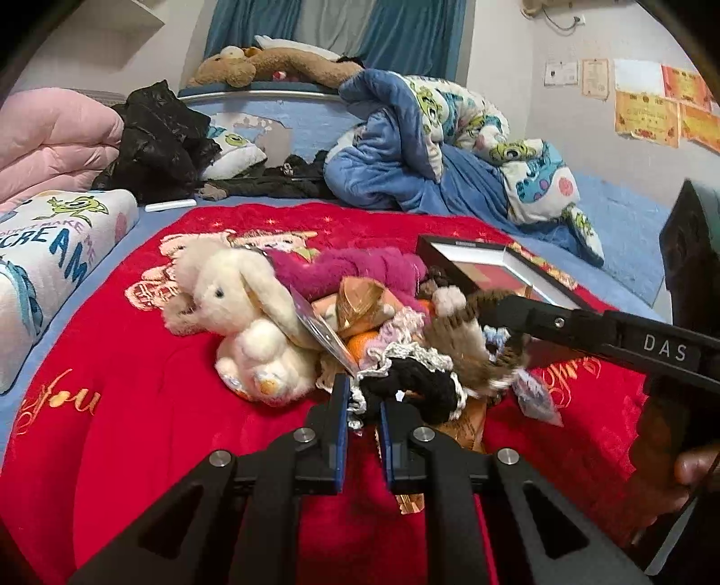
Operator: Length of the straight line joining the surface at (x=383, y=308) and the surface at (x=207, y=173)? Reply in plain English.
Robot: The direct distance between the surface at (x=383, y=308) and the surface at (x=207, y=173) works out to 106.2cm.
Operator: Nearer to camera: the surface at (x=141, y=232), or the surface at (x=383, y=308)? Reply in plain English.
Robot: Looking at the surface at (x=141, y=232) and the surface at (x=383, y=308), the camera sits closer to the surface at (x=383, y=308).
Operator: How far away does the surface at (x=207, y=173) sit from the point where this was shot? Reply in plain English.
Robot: The surface at (x=207, y=173) has a depth from the camera of 87.0cm.
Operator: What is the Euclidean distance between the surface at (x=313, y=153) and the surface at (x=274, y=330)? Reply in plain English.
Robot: The direct distance between the surface at (x=313, y=153) and the surface at (x=274, y=330) works out to 126.2cm.
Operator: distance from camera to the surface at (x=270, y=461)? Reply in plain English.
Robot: The camera sees the surface at (x=270, y=461) at a depth of 6.6cm.
